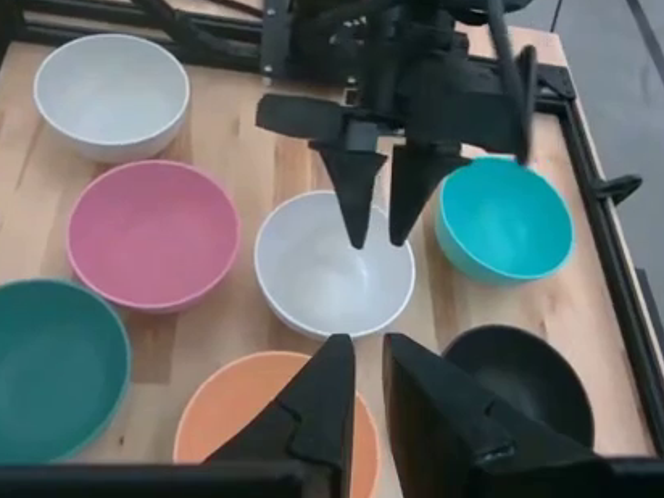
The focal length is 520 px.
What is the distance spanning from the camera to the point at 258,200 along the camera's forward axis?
0.584 meters

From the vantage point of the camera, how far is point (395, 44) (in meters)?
0.316

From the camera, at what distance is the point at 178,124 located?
1.756 ft

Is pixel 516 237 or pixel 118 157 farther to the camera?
pixel 516 237

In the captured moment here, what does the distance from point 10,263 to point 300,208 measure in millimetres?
282

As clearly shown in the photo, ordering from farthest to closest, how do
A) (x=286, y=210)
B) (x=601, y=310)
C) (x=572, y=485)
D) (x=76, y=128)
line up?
(x=601, y=310), (x=76, y=128), (x=286, y=210), (x=572, y=485)

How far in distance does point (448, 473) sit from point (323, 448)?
2.0 centimetres

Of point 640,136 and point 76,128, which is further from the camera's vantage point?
point 640,136

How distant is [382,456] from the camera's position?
0.477 m

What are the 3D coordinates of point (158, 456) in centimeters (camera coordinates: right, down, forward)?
(-14.8, 17.7, 43.6)

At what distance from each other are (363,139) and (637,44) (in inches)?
110.23

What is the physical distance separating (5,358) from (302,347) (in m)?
0.259

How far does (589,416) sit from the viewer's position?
1.514 ft

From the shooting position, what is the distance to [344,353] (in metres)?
0.094

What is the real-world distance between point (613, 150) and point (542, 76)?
1.595 meters

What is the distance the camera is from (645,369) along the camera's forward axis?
1.872 feet

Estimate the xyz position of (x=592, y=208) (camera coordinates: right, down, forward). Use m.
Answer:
(0.332, -0.051, 0.678)

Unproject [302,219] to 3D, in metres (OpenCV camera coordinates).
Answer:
(-0.030, -0.028, 0.515)

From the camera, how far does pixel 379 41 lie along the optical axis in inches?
12.69

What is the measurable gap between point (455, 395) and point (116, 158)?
51.1cm

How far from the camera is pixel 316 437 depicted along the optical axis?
6.3cm

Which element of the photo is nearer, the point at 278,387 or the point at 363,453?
the point at 363,453

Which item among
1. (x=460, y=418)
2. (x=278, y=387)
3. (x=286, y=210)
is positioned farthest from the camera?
(x=286, y=210)
